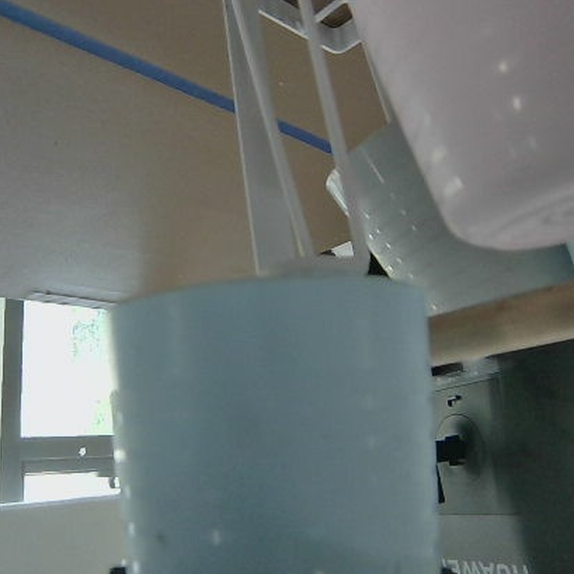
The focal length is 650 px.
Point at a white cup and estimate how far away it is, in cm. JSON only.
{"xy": [272, 406], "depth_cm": 9.3}
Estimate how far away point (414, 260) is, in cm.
23.2
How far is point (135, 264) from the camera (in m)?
0.605
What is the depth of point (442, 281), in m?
0.225
